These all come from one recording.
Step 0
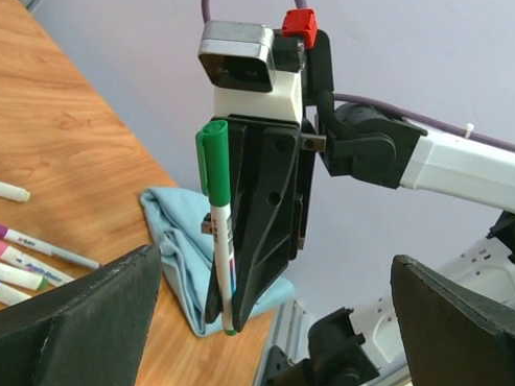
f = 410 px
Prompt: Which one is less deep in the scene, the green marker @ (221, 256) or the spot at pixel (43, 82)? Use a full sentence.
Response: Between the green marker @ (221, 256) and the spot at pixel (43, 82), the one more in the foreground is the green marker @ (221, 256).

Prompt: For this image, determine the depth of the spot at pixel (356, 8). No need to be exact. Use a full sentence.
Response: The spot at pixel (356, 8) lies at roughly 0.70 meters from the camera.

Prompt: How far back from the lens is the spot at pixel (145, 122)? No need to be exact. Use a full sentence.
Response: The distance between the lens and the spot at pixel (145, 122) is 0.80 meters.

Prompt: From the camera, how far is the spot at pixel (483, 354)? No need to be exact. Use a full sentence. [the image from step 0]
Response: The depth of the spot at pixel (483, 354) is 0.08 meters.

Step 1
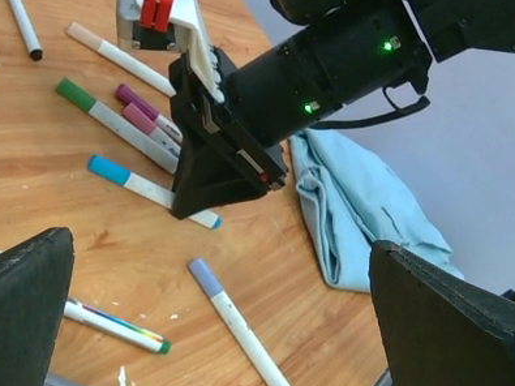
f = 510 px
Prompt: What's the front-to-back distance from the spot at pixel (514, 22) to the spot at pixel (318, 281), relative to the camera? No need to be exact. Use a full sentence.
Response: The distance from the camera to the spot at pixel (318, 281) exceeds that to the spot at pixel (514, 22) by 0.23 meters.

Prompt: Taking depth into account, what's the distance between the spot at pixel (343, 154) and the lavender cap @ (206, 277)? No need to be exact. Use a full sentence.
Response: In the real scene, the spot at pixel (343, 154) and the lavender cap @ (206, 277) are separated by 0.34 meters, point to point.

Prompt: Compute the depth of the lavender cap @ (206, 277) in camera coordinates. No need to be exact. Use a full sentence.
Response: From where the picture was taken, the lavender cap @ (206, 277) is about 0.38 meters away.

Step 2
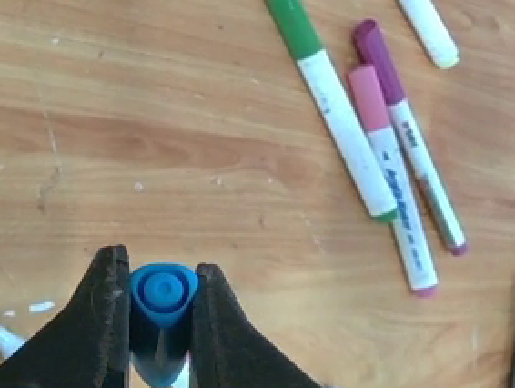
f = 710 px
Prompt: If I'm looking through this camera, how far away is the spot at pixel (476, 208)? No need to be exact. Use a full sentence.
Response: From the viewpoint of this photo, the spot at pixel (476, 208) is 0.43 meters away.

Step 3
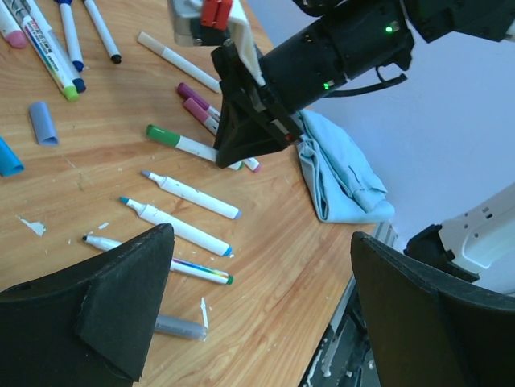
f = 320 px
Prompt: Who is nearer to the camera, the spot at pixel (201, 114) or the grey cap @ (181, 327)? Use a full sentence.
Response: Weighing the spot at pixel (201, 114) against the grey cap @ (181, 327) for camera distance, the nearer is the grey cap @ (181, 327).

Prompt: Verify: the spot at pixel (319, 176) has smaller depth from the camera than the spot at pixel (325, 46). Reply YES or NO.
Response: NO.

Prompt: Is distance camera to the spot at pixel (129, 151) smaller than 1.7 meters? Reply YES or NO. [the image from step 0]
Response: YES.

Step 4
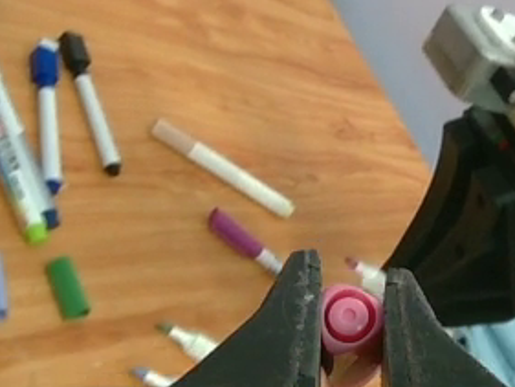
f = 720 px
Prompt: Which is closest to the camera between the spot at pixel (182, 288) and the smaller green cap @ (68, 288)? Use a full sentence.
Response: Of the spot at pixel (182, 288) and the smaller green cap @ (68, 288), the lower depth value goes to the smaller green cap @ (68, 288).

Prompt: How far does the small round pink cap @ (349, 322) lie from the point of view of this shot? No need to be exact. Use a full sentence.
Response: The z-distance from the camera to the small round pink cap @ (349, 322) is 0.12 meters.

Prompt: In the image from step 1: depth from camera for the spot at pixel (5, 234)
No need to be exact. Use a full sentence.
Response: The estimated depth of the spot at pixel (5, 234) from the camera is 0.28 meters.

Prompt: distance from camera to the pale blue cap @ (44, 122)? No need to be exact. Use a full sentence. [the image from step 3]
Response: The distance from the camera to the pale blue cap @ (44, 122) is 0.22 meters.

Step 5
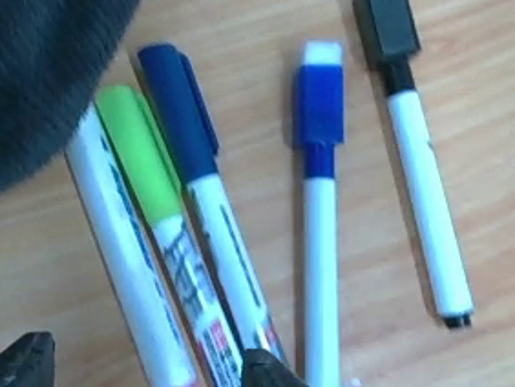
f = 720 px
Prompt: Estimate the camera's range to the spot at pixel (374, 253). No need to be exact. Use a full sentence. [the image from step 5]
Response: The z-distance from the camera to the spot at pixel (374, 253) is 0.22 meters.

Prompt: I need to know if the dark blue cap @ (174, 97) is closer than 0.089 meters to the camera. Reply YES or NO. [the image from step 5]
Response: NO.

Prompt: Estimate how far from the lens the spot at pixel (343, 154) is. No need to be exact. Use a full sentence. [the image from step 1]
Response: The camera is separated from the spot at pixel (343, 154) by 0.66 meters.

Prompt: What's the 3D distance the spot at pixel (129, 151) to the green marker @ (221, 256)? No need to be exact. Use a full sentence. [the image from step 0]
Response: The green marker @ (221, 256) lies at a distance from the spot at pixel (129, 151) of about 0.51 meters.

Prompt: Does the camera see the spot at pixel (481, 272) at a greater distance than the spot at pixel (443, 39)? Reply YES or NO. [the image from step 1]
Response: YES.

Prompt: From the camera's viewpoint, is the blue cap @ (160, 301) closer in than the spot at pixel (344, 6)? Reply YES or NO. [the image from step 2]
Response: YES.

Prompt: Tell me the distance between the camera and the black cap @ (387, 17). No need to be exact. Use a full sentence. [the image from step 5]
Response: Seen from the camera, the black cap @ (387, 17) lies at a depth of 0.22 meters.

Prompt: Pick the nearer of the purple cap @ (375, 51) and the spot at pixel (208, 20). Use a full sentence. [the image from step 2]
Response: Comparing the purple cap @ (375, 51) and the spot at pixel (208, 20), the smaller distance from the camera belongs to the spot at pixel (208, 20).

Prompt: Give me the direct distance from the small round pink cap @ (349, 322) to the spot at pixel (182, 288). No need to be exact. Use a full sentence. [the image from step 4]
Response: The small round pink cap @ (349, 322) and the spot at pixel (182, 288) are 0.31 meters apart.

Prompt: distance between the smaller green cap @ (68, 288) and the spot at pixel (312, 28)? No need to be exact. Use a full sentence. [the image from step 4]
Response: As the crow flies, the smaller green cap @ (68, 288) to the spot at pixel (312, 28) is 0.54 meters.

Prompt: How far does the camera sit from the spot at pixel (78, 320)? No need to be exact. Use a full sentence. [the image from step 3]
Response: The range from the camera to the spot at pixel (78, 320) is 0.07 meters.

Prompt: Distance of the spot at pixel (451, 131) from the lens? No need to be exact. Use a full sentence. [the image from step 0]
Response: From where the picture was taken, the spot at pixel (451, 131) is about 0.37 meters away.

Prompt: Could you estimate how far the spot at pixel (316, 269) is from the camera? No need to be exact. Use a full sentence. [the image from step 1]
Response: The spot at pixel (316, 269) lies at roughly 0.52 meters from the camera.

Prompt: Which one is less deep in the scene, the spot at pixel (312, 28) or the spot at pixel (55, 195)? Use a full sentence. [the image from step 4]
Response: Measured from the camera, the closer of the spot at pixel (312, 28) and the spot at pixel (55, 195) is the spot at pixel (55, 195).

